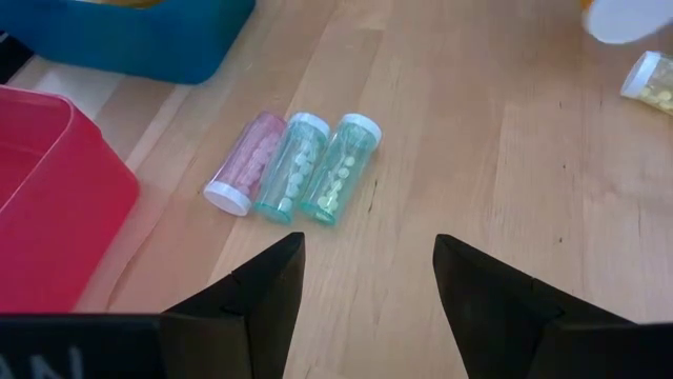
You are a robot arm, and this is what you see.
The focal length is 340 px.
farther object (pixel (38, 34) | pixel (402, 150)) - Pixel (38, 34)
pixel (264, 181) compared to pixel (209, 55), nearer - Pixel (264, 181)
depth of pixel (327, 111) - 0.24 m
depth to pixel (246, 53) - 0.27 m
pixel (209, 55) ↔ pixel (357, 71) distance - 0.11 m
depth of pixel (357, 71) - 0.25 m
